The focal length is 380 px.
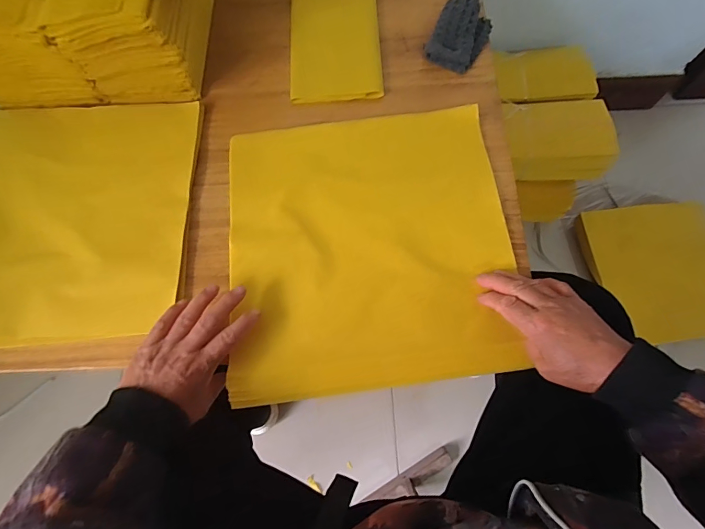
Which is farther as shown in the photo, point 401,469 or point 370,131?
point 401,469

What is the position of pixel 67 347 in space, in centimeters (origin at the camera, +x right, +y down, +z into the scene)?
(-30.4, 8.8, 42.7)

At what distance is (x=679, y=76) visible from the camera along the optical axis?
0.890 m

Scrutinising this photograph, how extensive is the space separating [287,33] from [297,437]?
2.396 ft

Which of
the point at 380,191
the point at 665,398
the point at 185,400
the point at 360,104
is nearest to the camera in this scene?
the point at 665,398

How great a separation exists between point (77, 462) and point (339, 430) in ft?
1.902

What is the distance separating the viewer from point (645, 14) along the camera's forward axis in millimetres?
859

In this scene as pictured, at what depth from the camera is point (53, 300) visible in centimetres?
43.0

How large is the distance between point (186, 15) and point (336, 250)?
348 millimetres

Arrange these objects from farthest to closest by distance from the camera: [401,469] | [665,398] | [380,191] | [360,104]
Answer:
[401,469] > [360,104] > [380,191] > [665,398]

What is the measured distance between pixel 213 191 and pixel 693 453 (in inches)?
20.45

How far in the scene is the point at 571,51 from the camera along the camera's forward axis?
2.379 feet

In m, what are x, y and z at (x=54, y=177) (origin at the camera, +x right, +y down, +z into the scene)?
(-0.362, -0.107, 0.485)

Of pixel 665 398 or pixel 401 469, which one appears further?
pixel 401 469

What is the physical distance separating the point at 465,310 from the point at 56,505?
36.5cm

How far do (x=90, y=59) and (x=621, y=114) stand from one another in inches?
52.16

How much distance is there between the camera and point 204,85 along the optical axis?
1.708ft

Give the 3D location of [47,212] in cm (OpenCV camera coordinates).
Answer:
(-35.6, -6.2, 46.7)

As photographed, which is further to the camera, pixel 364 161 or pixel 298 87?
pixel 298 87

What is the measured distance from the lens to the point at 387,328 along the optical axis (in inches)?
16.26

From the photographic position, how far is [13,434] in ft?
2.940

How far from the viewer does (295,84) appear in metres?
0.511

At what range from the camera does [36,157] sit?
0.496 metres
